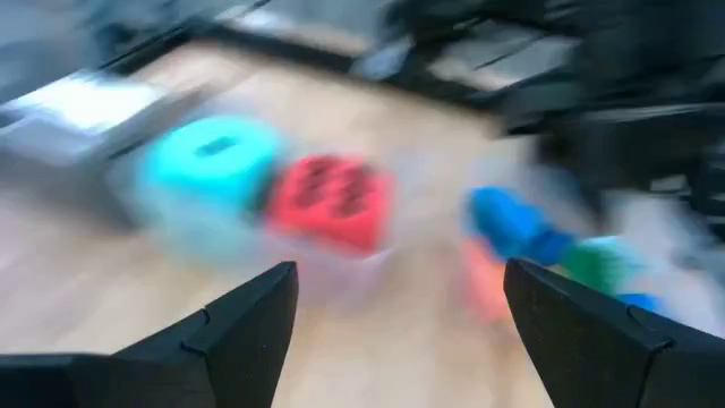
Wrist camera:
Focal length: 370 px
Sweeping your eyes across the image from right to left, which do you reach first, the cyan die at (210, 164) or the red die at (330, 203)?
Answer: the red die
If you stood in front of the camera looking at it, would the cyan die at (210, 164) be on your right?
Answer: yes
